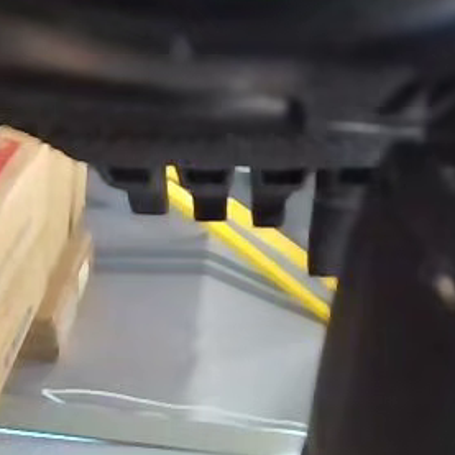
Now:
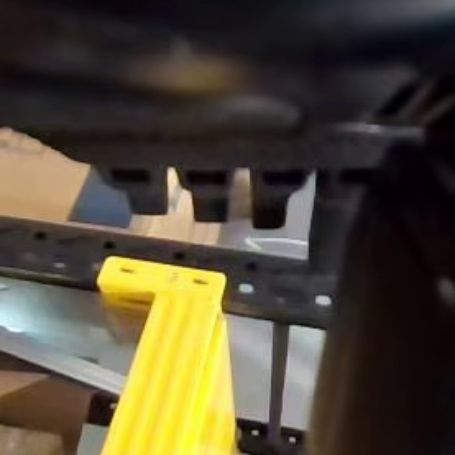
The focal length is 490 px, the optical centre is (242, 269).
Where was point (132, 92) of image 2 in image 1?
on the gripper
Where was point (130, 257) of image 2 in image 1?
out of view
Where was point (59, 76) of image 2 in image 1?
on the gripper
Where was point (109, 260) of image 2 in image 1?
out of view
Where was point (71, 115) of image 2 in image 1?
on the gripper
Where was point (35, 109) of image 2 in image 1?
on the gripper
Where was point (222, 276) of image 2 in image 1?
out of view
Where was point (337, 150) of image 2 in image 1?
on the gripper
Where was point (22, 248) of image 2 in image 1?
out of view
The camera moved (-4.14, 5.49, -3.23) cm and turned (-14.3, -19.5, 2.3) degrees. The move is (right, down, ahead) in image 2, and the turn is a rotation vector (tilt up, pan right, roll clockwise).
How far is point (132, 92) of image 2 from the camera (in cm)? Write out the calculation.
Same point in image 1: it moves with the camera, so can't triangulate
Depth by eye ≈ 5.1 cm
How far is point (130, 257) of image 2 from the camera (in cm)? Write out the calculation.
Same point in image 1: out of view, so can't triangulate
Depth by eye ≈ 37.5 cm
